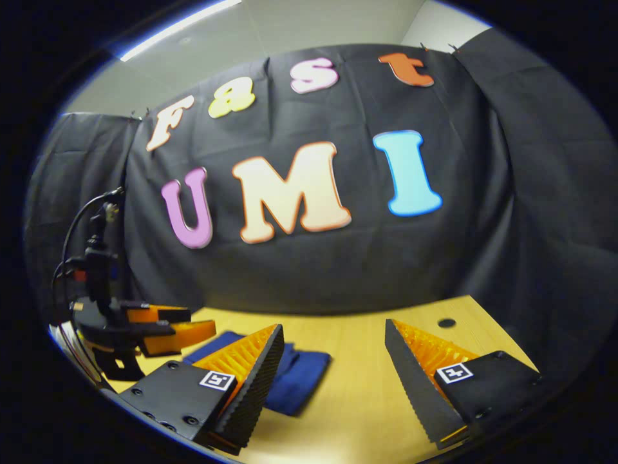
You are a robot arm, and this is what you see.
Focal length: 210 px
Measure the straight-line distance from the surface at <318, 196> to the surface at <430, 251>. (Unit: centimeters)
38.5 centimeters
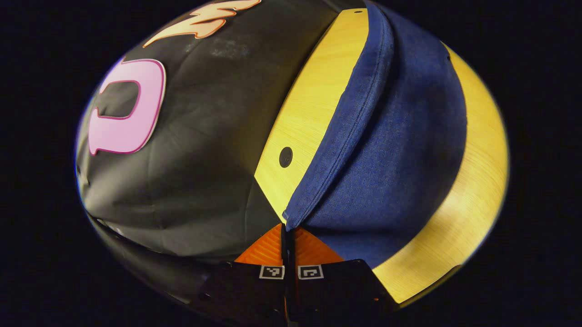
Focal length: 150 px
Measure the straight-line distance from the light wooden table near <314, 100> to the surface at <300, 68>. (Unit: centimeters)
23.1 centimeters
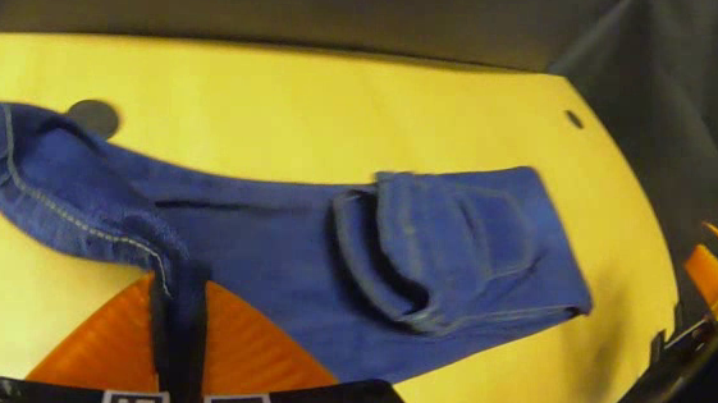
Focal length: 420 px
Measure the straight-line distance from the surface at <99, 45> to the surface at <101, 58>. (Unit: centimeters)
2.3 centimeters
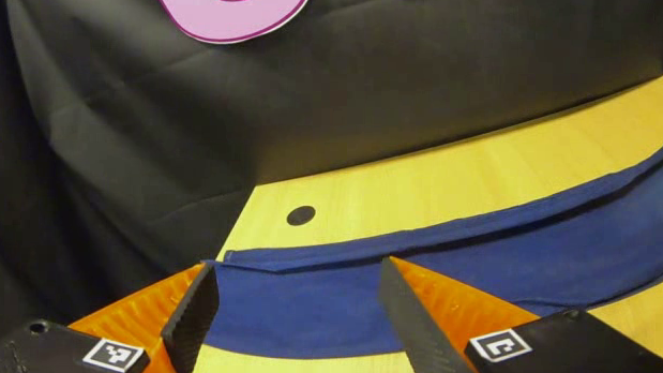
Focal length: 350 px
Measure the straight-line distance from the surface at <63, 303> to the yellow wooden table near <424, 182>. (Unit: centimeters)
84.3 centimeters
